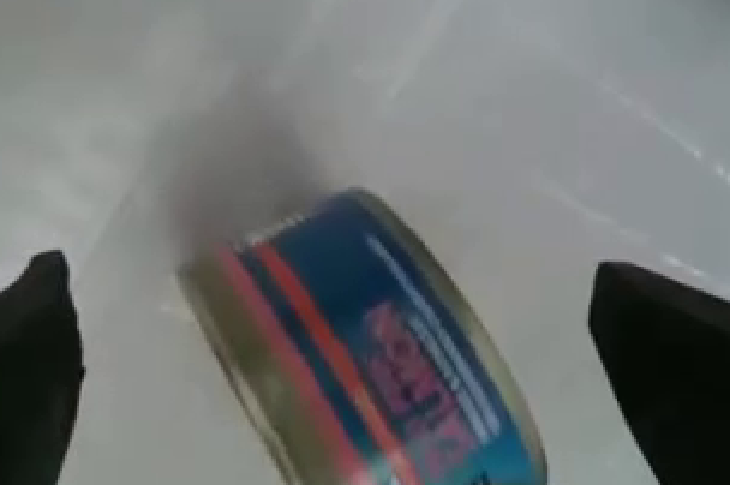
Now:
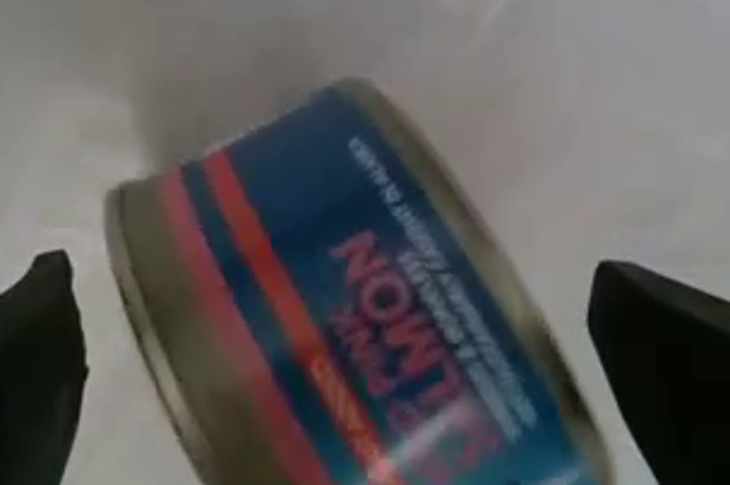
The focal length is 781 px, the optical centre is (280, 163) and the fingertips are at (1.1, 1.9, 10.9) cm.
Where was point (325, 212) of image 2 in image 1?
[354, 288]
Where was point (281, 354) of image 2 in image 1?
[330, 386]
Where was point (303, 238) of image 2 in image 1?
[341, 306]
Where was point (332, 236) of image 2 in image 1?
[362, 305]
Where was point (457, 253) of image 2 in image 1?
[447, 316]
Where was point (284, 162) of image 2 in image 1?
[321, 253]
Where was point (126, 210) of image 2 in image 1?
[202, 284]
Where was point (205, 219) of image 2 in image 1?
[266, 292]
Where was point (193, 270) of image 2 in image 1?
[263, 327]
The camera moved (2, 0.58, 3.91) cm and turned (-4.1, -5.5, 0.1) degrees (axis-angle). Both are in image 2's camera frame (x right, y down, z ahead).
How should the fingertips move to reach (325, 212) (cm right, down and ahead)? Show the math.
Match in image 1: (354, 288)
Lens distortion: small
With the camera's turn undone = (354, 288) rotated by (4.1, 5.5, -0.1) degrees = (430, 232)
Parallax in x = 430 − 325 = 105 px
Pixels from centre = 430 − 280 = 150 px
Depth = (focal length × move right − pixels from centre × move ahead) ÷ parallax = (781 × 2 − 150 × 3.91) ÷ 105 = (1562 − 586.5) ÷ 105 = 975.5 ÷ 105 = 9.3 cm
Right of the camera = (x − centre x) × depth ÷ focal length = (325 − 280) × 9.3 ÷ 781 = 0.5 cm
Down from the camera = (y − centre y) × depth ÷ focal length = (212 − 163) × 9.3 ÷ 781 = 0.6 cm
From the fingertips = (right, down, depth) − fingertips = (0.5, 0.6, 9.3) − (1.1, 1.9, 10.9) = (-0.6, -1.3, -1.6) cm
Between the fingers? maybe
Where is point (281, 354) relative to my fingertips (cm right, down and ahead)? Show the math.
Match in image 1: (330, 386)
Lens distortion: small
With the camera's turn undone = (330, 386) rotated by (4.1, 5.5, -0.1) degrees = (405, 329)
Parallax in x = 405 − 281 = 124 px
Pixels from centre = 405 − 280 = 125 px
Depth = (focal length × move right − pixels from centre × move ahead) ÷ parallax = (781 × 2 − 125 × 3.91) ÷ 124 = (1562 − 488.75) ÷ 124 = 1073.25 ÷ 124 = 8.7 cm
Right of the camera = (x − centre x) × depth ÷ focal length = (281 − 280) × 8.7 ÷ 781 = 0.0 cm
Down from the camera = (y − centre y) × depth ÷ focal length = (354 − 163) × 8.7 ÷ 781 = 2.1 cm
From the fingertips = (right, down, depth) − fingertips = (0.0, 2.1, 8.7) − (1.1, 1.9, 10.9) = (-1.1, 0.2, -2.2) cm
Between the fingers? yes
